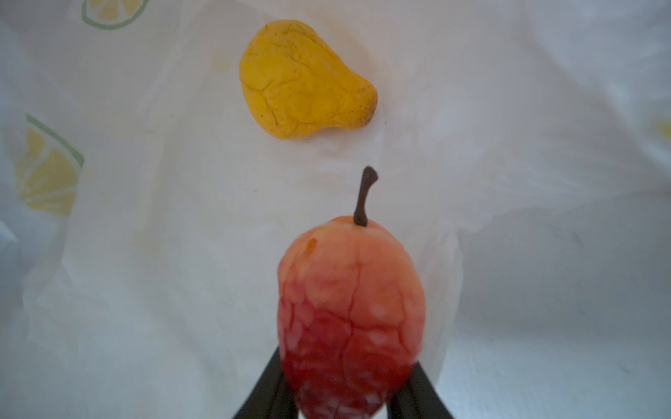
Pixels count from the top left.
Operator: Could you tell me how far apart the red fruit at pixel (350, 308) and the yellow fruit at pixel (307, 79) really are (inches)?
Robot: 4.6 inches.
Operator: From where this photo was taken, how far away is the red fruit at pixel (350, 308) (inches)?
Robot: 2.4 inches.
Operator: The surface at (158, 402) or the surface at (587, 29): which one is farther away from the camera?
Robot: The surface at (158, 402).
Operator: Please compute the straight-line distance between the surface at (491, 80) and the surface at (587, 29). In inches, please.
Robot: 2.0 inches.
